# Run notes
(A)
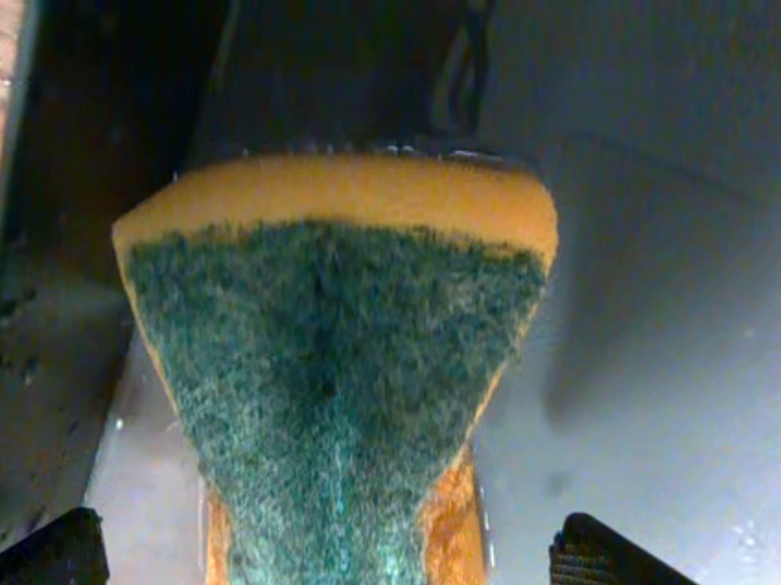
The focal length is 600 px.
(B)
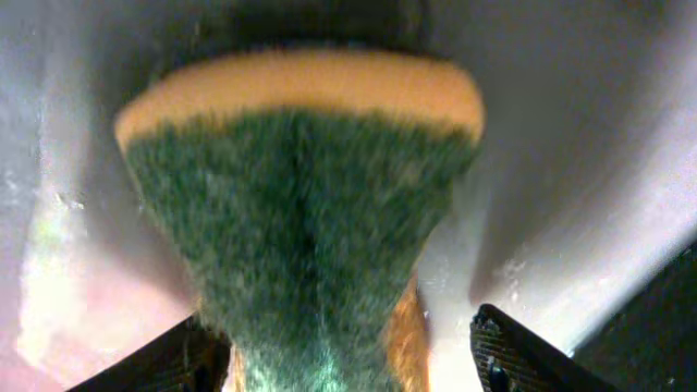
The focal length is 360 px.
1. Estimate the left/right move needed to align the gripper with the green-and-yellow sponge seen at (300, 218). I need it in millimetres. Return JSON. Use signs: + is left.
{"left_mm": 8}
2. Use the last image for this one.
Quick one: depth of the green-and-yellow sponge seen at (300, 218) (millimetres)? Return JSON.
{"estimate_mm": 62}
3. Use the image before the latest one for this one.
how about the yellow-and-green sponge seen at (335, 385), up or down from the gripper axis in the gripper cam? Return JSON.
{"estimate": "up"}
